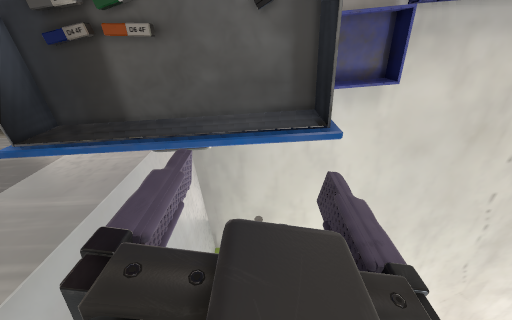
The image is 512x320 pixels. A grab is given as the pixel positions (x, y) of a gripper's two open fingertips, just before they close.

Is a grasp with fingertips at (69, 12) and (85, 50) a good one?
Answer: Yes

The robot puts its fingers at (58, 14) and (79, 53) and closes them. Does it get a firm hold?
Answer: Yes

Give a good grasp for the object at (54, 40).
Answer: [[63, 21], [77, 46]]

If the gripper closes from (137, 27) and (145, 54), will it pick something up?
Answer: No

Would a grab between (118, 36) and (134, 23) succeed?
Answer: No

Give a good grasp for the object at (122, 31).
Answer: [[127, 17], [133, 41]]

